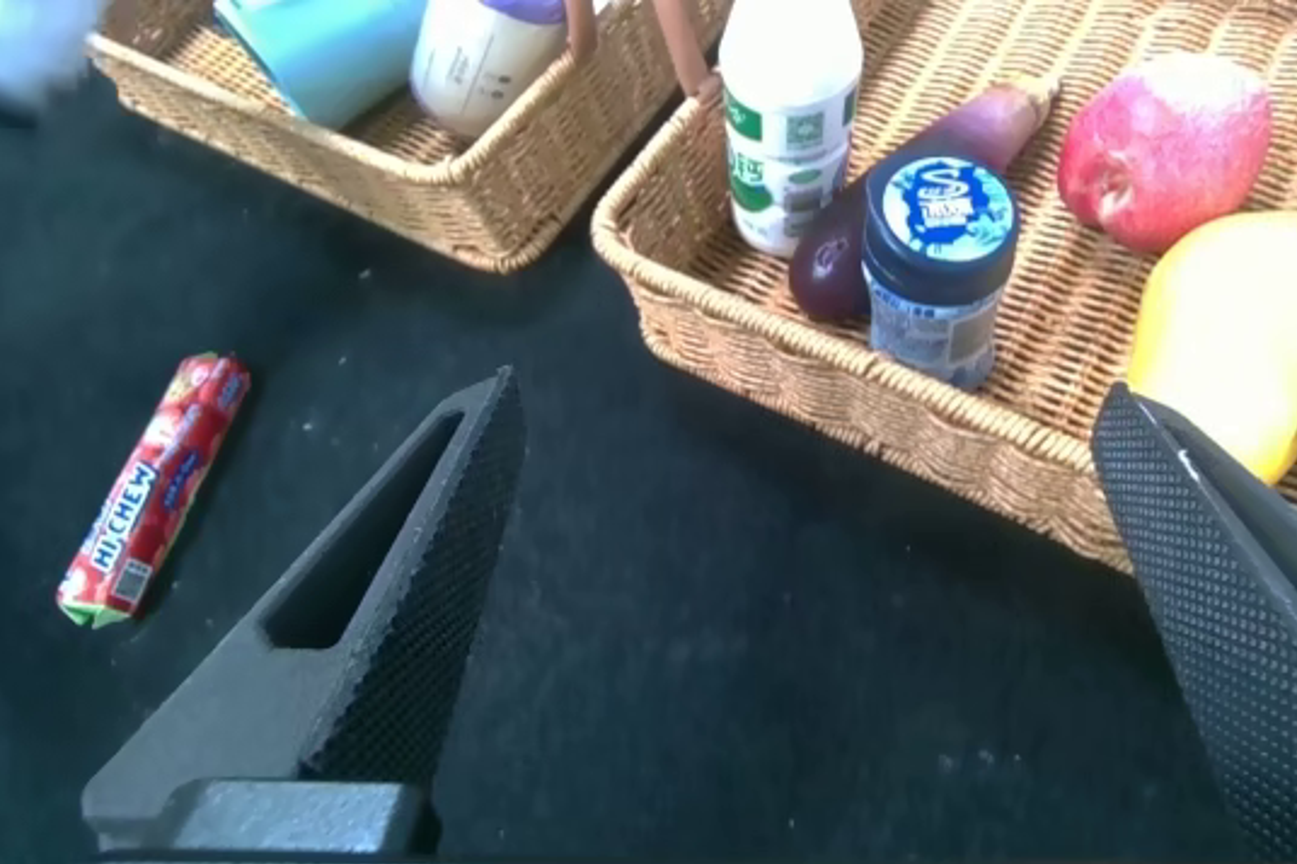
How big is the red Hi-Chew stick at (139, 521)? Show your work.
Real span ~ 13.3 cm
Opposite edges: (85, 623), (228, 356)
Span in pixels = sqrt((228 - 85)**2 + (623 - 356)**2) = 303 px
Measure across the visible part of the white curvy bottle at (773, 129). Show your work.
Real span ~ 4.6 cm
Opposite edges: (727, 129), (850, 129)
Span in pixels = 850 - 727 = 123 px
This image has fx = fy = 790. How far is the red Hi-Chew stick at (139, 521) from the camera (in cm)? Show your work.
Distance = focal length * real span / span in pixels = 790 * 13.3 / 303 = 34.7 cm
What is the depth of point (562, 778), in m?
0.28
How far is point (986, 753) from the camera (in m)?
0.25
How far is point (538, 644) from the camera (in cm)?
30.2
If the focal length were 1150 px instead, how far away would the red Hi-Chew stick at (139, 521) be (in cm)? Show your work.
Distance = focal length * real span / span in pixels = 1150 * 13.3 / 303 = 50.5 cm
